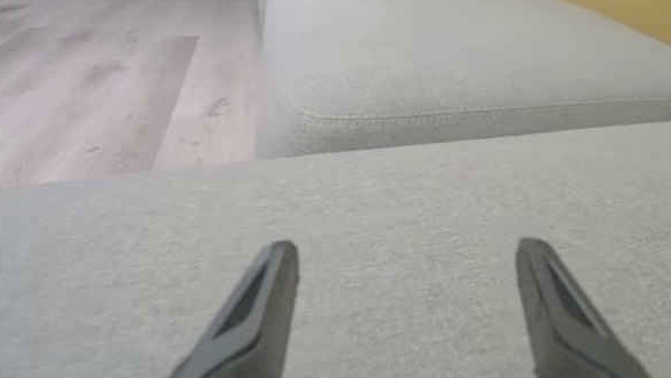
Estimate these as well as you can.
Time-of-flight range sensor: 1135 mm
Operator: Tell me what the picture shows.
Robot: A gripper's two dark grey fingers are held open over a light grey fabric surface, with another upholstered piece, some pale wood-look flooring and a bit of yellow in the background.
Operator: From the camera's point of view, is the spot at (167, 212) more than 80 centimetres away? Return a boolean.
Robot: False
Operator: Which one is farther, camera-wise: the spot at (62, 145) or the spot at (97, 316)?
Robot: The spot at (62, 145).
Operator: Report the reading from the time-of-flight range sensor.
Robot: 1135 mm
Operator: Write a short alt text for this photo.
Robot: Two gripper fingers face a light grey upholstered surface, with wood-look flooring beyond.
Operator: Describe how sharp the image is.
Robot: Soft and slightly blurry
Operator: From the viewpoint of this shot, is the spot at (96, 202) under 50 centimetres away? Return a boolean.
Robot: True
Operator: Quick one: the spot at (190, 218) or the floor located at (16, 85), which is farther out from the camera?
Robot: The floor located at (16, 85).
